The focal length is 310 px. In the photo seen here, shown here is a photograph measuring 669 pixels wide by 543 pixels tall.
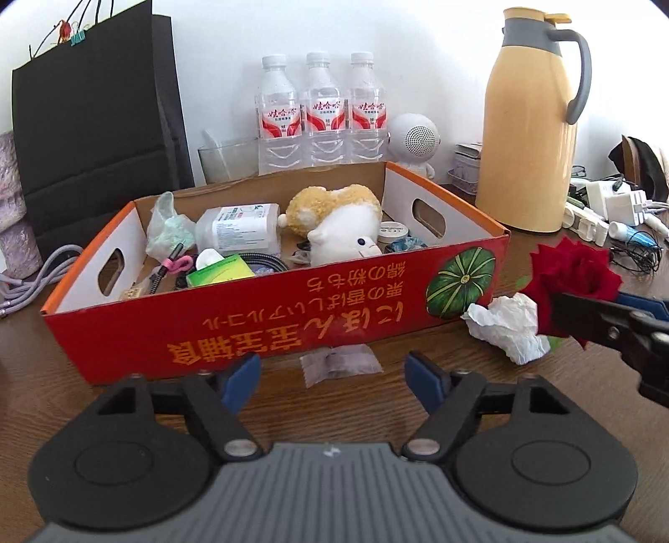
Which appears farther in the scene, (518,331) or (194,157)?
(194,157)

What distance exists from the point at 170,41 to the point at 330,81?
24.1cm

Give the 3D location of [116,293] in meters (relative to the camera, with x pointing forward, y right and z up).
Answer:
(0.245, -0.206, -0.012)

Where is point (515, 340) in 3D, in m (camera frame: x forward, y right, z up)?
(0.177, 0.120, -0.039)

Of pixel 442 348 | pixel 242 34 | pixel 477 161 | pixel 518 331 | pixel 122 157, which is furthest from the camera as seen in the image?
pixel 477 161

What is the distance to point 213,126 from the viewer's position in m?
0.402

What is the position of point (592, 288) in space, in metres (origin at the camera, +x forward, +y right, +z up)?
(0.111, 0.124, -0.004)

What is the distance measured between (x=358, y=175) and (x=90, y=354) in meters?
0.338

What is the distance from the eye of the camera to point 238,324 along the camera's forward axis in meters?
0.174

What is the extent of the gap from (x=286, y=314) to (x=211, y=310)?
0.141 feet

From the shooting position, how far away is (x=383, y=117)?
401 millimetres

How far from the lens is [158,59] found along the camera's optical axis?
25.4cm

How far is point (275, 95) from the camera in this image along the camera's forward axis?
1.171ft

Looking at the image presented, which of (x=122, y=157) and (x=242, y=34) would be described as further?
(x=242, y=34)

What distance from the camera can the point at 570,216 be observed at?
0.357 m

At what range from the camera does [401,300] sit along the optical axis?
196 mm

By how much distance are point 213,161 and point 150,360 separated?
0.290 meters

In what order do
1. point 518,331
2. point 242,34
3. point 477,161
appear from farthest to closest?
1. point 477,161
2. point 242,34
3. point 518,331

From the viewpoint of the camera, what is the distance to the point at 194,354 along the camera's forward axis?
17.8 centimetres

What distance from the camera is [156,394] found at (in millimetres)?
81

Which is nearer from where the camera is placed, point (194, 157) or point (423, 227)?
point (423, 227)

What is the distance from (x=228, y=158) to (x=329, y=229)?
20.7 cm

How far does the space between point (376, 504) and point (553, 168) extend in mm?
419
